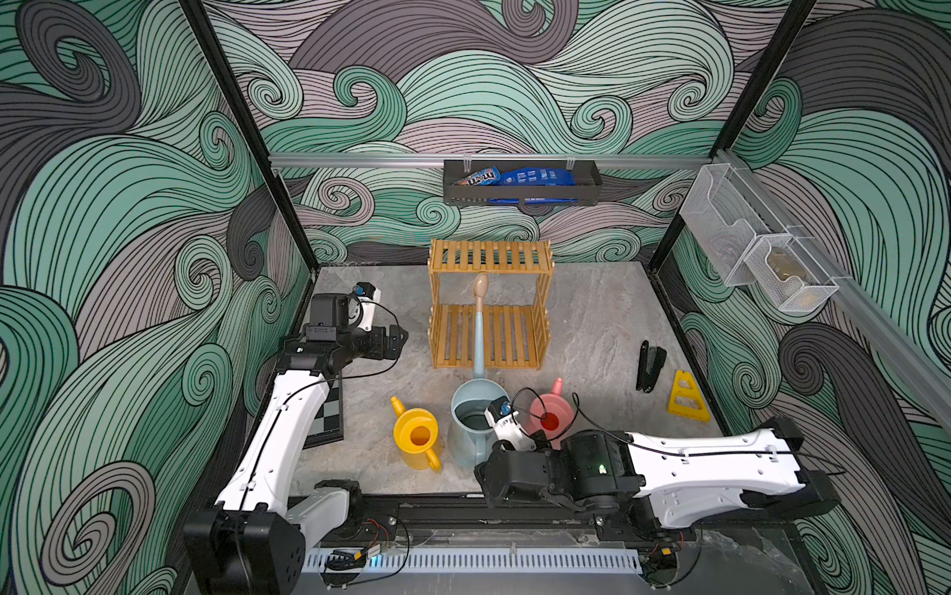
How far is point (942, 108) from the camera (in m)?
0.52
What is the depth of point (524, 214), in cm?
114.0
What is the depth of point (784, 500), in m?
0.42
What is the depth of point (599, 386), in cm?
95.1
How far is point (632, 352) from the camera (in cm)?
102.6
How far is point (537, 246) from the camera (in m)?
0.89
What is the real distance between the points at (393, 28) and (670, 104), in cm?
66.8
